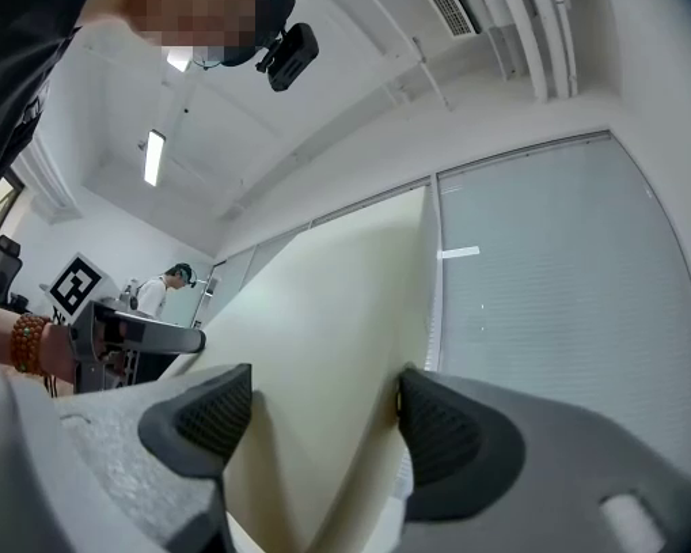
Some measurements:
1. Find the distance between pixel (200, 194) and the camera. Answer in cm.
316.2
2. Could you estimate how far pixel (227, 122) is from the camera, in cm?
188.0
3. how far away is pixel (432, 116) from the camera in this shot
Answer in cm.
138.9
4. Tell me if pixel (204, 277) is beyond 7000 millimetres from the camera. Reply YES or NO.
NO
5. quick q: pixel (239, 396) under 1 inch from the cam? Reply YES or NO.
NO
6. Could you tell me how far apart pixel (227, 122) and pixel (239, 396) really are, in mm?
2969
